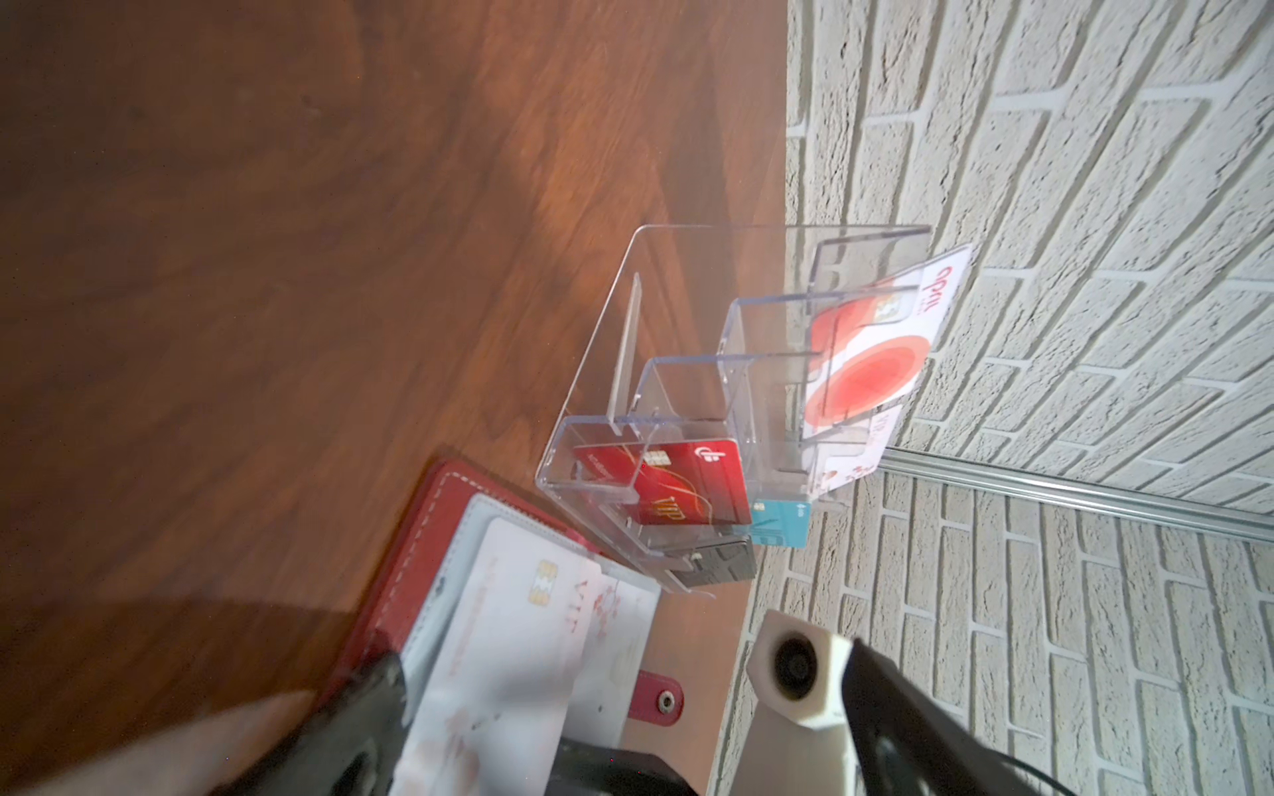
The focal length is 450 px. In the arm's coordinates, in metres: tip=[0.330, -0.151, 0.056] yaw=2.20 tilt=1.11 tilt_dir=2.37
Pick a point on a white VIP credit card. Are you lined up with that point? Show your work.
White VIP credit card: pixel (514, 635)
Where the gripper would land if it went straight down: (479, 612)
Error right in the picture ≈ 0.010 m
Error up in the picture ≈ -0.013 m
Picture right, in the arm's axes = (cos(yaw), sin(yaw)) = (cos(2.20), sin(2.20)) = (-0.589, 0.808)
Picture up, in the arm's axes = (-sin(yaw), cos(yaw)) = (-0.808, -0.589)
Move = error right × picture right + error up × picture up = 0.010 × (-0.589, 0.808) + (-0.013) × (-0.808, -0.589) = (0.005, 0.016) m
New position = tip + move = (0.330, -0.151) + (0.005, 0.016) = (0.335, -0.135) m
Length of the move = √(0.005² + 0.016²) = 0.017 m
Lined up (within 0.02 m)? 0.017 < 0.02, so yes
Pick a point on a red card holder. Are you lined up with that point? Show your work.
Red card holder: pixel (415, 545)
Where the gripper would land if it went straight down: (479, 612)
Error right in the picture ≈ -0.011 m
Error up in the picture ≈ 0.023 m
Picture right, in the arm's axes = (cos(yaw), sin(yaw)) = (cos(2.20), sin(2.20)) = (-0.589, 0.808)
Picture up, in the arm's axes = (-sin(yaw), cos(yaw)) = (-0.808, -0.589)
Move = error right × picture right + error up × picture up = -0.011 × (-0.589, 0.808) + 0.023 × (-0.808, -0.589) = (-0.012, -0.022) m
New position = tip + move = (0.330, -0.151) + (-0.012, -0.022) = (0.318, -0.173) m
Length of the move = √((-0.012)² + (-0.022)²) = 0.025 m
Lined up (within 0.02 m)? 0.025 ≥ 0.02, so no
